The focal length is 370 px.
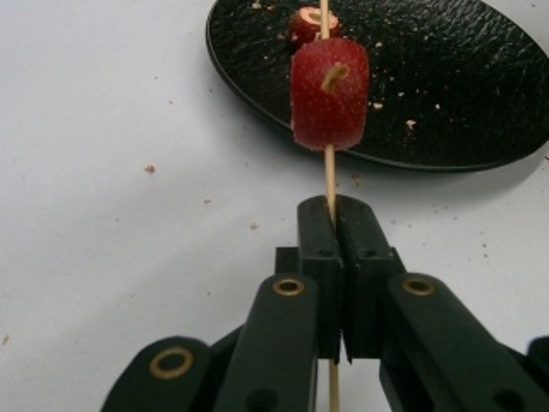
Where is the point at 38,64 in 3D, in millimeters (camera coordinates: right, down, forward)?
(-131, -79, 213)

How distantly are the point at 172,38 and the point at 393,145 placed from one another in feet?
0.517

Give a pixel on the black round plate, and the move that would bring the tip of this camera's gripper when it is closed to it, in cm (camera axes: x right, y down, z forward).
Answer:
[462,95], offset (9.5, -7.2, 9.8)

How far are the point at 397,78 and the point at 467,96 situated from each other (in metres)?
0.042

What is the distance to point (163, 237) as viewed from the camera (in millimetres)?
153

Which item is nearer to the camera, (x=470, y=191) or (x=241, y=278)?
(x=241, y=278)

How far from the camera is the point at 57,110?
192 mm

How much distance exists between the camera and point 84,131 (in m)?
0.185

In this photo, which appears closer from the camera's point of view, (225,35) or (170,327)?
(170,327)

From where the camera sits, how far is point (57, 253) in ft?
0.480

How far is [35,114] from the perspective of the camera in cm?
19.0

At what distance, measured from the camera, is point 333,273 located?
0.076 metres

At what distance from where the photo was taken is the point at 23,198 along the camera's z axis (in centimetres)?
16.0

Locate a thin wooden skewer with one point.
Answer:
[330,174]

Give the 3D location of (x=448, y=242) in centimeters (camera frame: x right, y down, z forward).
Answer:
(7.8, 1.6, 16.2)

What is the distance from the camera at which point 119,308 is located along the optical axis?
0.135m

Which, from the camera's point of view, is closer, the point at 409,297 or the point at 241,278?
the point at 409,297

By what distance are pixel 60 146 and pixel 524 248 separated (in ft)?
0.718

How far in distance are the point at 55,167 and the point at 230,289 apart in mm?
99
